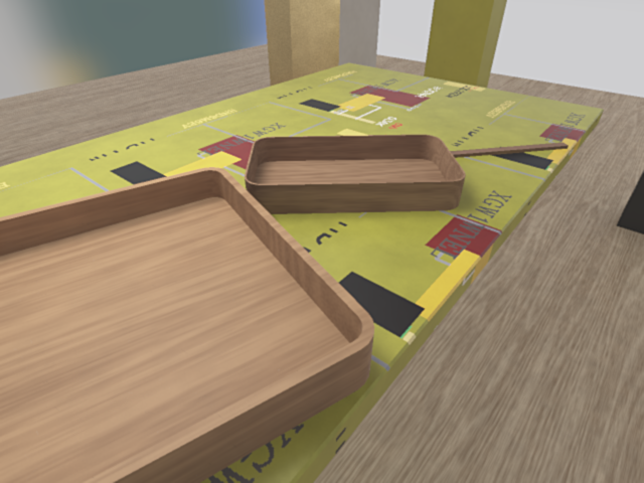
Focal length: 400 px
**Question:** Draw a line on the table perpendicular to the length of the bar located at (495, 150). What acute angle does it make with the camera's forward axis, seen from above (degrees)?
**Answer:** 10 degrees.

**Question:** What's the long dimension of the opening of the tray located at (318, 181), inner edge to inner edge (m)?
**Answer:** 0.241 meters.

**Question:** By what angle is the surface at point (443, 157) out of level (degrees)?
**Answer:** 90 degrees.

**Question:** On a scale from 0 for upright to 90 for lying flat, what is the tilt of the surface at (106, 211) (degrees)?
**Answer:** 0 degrees.

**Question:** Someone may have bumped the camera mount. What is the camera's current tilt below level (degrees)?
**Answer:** 36 degrees.

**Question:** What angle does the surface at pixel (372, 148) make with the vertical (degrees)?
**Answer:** 0 degrees.

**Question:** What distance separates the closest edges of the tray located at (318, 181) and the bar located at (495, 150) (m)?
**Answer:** 0.007 meters.

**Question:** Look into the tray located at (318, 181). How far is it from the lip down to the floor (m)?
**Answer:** 0.035 meters.

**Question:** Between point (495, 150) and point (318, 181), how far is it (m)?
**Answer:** 0.267 meters.

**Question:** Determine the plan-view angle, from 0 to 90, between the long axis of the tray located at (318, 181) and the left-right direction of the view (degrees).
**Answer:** 2 degrees.

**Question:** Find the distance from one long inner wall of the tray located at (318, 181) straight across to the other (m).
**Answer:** 0.132 meters.

